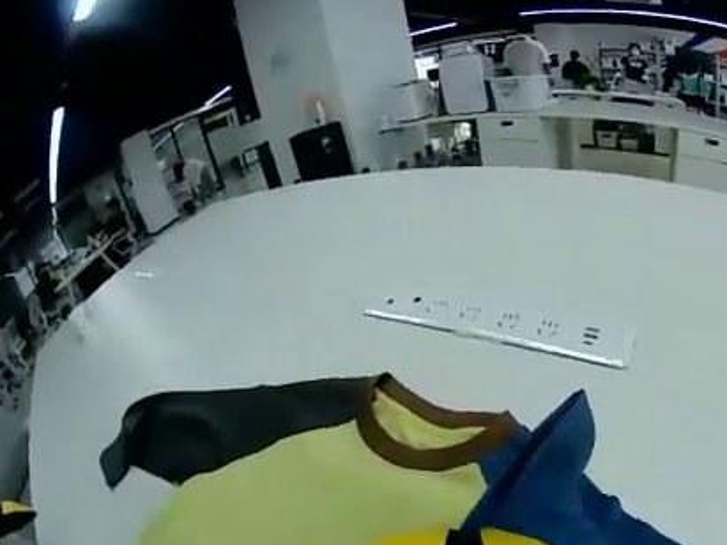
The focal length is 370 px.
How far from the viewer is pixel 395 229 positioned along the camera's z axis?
66.3 cm

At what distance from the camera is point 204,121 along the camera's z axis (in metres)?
5.810

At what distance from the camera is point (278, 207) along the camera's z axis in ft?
3.721

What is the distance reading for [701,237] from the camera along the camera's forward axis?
38.4 centimetres

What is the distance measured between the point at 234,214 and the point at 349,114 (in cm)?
161.6

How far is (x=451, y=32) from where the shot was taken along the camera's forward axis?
4908mm

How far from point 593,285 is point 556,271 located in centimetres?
5.3

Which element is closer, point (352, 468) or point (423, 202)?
point (352, 468)

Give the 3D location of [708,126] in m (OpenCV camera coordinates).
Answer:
(1.751, -0.972, 1.293)

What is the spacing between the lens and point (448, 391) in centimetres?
30.0

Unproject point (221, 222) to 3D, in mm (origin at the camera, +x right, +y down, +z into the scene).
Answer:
(-523, -202, 1304)

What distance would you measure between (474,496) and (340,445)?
120 mm

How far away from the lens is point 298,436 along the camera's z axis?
305mm

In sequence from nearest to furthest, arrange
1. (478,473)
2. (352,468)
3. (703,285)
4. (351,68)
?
(478,473) < (352,468) < (703,285) < (351,68)

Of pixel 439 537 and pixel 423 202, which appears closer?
pixel 439 537

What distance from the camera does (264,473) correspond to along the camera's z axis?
11.06 inches

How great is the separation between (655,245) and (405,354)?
1.239ft

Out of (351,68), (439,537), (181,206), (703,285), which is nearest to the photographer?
(439,537)

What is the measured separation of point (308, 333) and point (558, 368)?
0.290 meters

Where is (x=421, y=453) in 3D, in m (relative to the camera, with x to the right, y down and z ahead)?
(0.039, 0.132, 0.247)

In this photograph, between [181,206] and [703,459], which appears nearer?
[703,459]

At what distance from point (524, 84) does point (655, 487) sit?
88.07 inches

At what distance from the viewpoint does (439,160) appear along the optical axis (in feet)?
8.750
